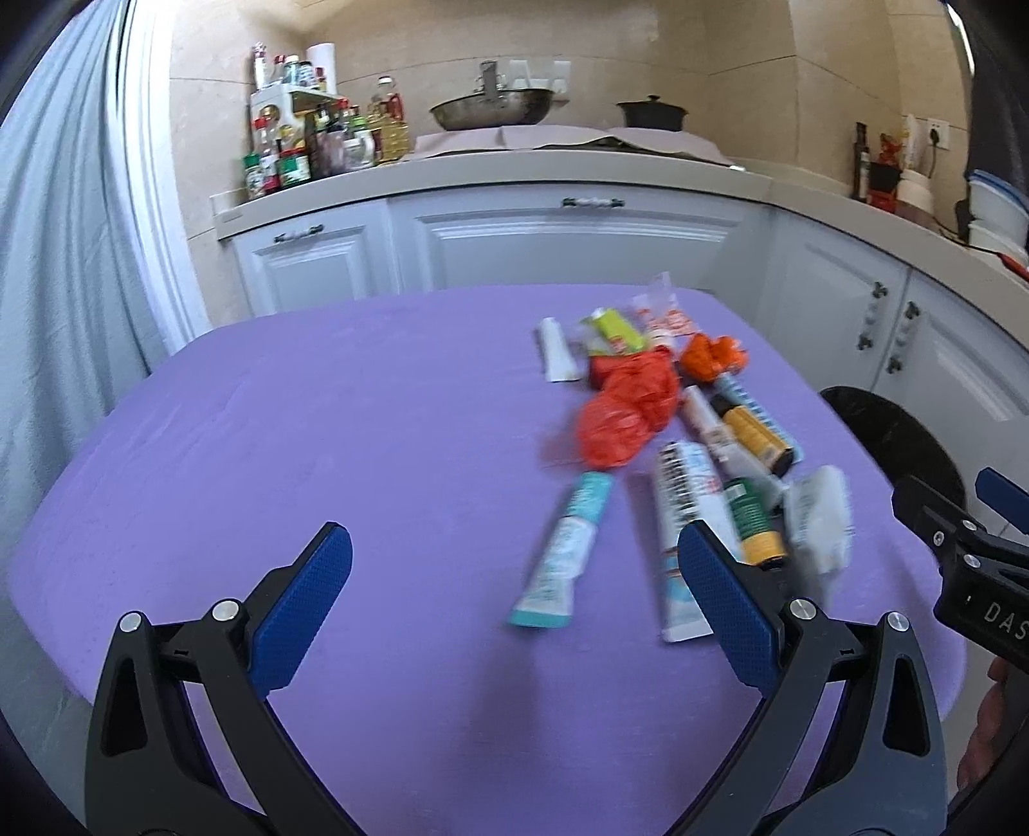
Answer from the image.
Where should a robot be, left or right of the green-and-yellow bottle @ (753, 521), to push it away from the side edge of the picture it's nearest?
Right.
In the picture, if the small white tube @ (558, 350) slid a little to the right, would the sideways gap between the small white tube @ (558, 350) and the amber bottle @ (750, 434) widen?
No.
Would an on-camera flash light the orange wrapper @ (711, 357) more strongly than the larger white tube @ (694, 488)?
No.
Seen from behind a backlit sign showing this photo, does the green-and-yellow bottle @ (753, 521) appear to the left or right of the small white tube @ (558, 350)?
Left.
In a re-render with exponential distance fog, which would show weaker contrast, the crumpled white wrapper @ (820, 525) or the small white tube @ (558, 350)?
The small white tube.
